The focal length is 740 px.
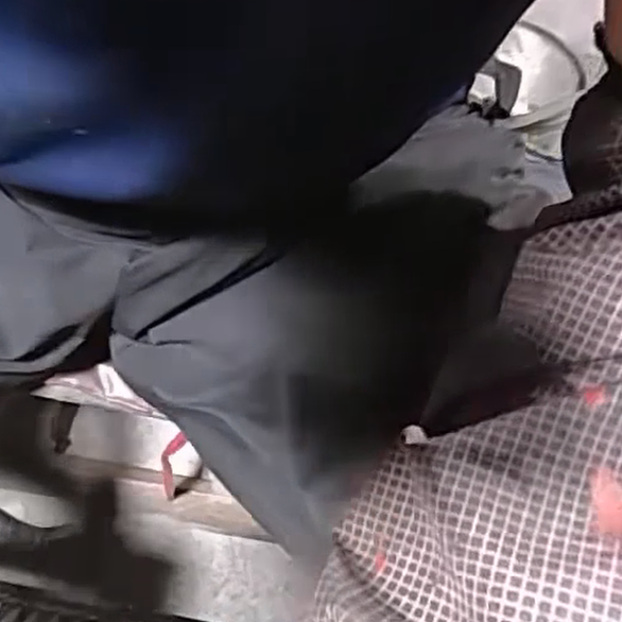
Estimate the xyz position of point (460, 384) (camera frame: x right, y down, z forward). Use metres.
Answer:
(0.048, 0.025, 0.252)

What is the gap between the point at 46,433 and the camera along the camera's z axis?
61.8cm

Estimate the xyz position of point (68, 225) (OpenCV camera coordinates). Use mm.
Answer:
(-112, -39, 334)

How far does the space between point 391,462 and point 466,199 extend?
0.156 meters

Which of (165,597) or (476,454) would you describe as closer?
(476,454)

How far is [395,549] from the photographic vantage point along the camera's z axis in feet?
0.734

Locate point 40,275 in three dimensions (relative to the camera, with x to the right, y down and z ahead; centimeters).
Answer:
(-12.6, -1.7, 33.5)

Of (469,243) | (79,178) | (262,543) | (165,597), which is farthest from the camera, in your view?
(262,543)

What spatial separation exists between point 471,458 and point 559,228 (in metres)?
0.079

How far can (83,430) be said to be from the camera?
0.678 m

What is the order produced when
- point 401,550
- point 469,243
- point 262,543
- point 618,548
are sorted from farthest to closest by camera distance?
1. point 262,543
2. point 469,243
3. point 401,550
4. point 618,548

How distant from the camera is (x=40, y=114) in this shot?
0.740 ft

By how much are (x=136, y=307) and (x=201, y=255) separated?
47 millimetres

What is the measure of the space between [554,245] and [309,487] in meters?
0.144

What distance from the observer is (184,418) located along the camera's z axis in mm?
409

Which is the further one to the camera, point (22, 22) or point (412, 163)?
point (412, 163)

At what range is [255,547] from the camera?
0.657 m

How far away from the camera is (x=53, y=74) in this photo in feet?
0.710

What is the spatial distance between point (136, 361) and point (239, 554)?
0.310 meters

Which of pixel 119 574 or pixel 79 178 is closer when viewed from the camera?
pixel 79 178

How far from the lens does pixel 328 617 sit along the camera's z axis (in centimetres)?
20.4

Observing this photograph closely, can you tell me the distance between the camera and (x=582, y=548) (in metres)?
0.197

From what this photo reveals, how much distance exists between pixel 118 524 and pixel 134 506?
0.027 meters
